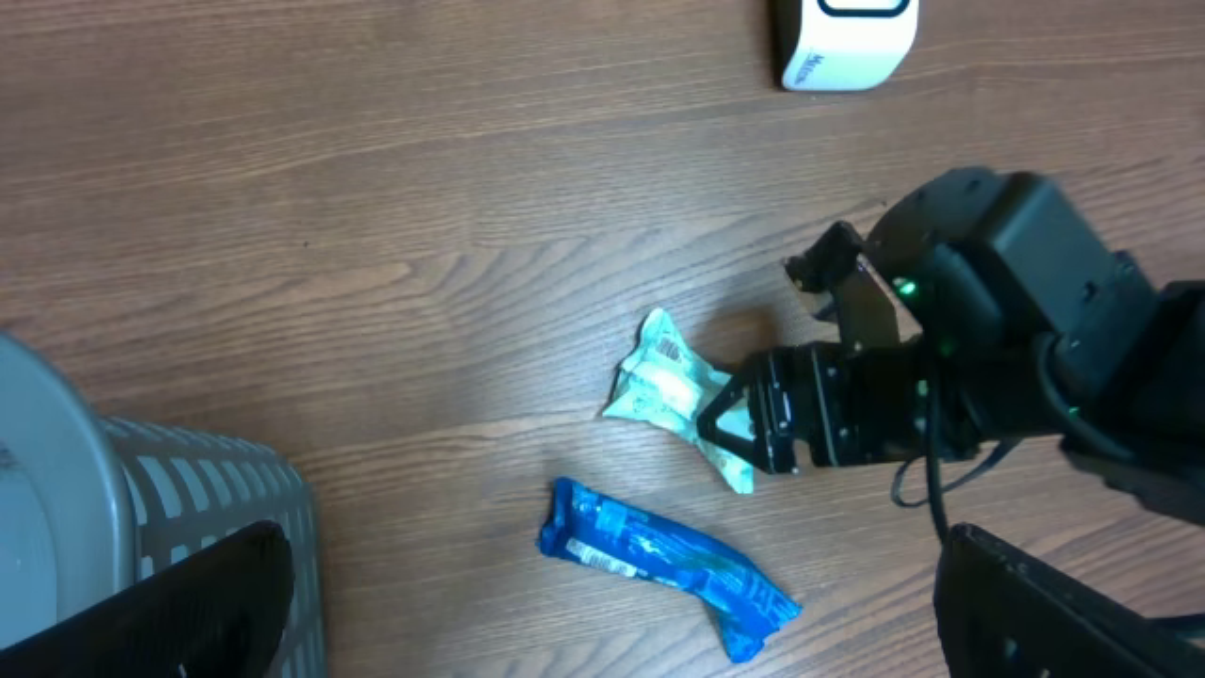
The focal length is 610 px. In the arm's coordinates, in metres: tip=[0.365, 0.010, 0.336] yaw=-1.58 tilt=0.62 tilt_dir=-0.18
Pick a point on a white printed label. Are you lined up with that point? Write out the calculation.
White printed label: pixel (592, 556)
Spot straight below the gripper: (544, 460)
Offset right in the picture ~ 0.032 m
Offset up in the picture ~ -0.061 m
Picture right, in the arm's axes = (cos(yaw), sin(yaw)) = (cos(-1.58), sin(-1.58)) = (-0.009, -1.000)
Picture up, in the arm's axes = (-sin(yaw), cos(yaw)) = (1.000, -0.009)
Move = offset right * picture right + offset up * picture up = 0.032 * (-0.009, -1.000) + (-0.061) * (1.000, -0.009) = (-0.061, -0.031) m
Target = tip + move = (0.365, 0.010) + (-0.061, -0.031) = (0.304, -0.021) m
Distance to move = sqrt((-0.061)**2 + (-0.031)**2) = 0.068 m
Lined up (within 0.02 m)? 0.068 >= 0.02, so no
